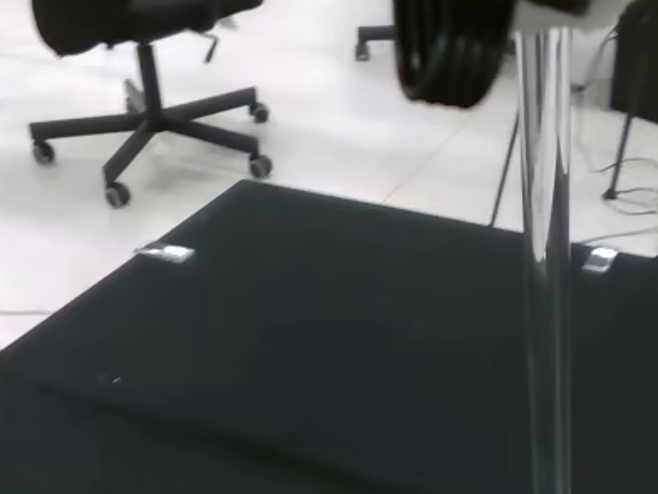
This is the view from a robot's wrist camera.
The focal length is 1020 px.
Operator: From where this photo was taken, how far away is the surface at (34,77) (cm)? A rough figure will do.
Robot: About 339 cm
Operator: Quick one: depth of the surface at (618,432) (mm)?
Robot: About 617 mm
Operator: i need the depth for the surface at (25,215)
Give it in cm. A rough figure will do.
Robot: About 253 cm
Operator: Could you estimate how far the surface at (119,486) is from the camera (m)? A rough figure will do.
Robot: About 0.60 m
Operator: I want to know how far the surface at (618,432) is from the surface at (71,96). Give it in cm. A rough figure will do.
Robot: About 284 cm
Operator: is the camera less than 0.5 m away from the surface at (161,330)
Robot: No
